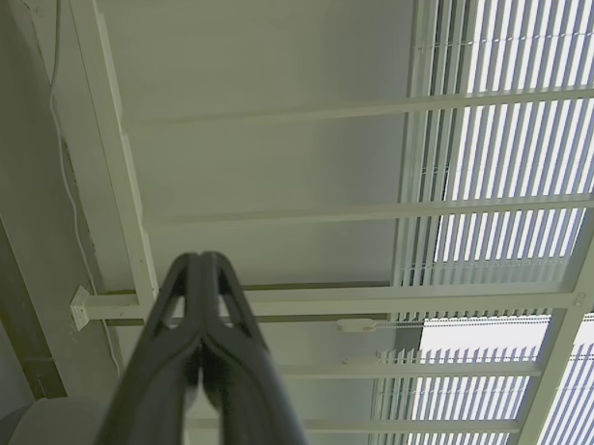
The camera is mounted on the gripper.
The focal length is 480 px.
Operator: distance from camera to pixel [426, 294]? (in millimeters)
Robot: 996 mm
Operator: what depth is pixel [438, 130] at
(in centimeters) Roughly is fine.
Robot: 94 cm
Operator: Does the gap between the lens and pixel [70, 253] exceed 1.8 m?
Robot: no
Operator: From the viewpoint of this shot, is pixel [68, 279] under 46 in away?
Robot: yes
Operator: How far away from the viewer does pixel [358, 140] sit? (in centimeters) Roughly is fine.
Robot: 107 cm
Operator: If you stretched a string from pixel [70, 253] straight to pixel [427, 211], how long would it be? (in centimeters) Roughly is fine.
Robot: 69 cm
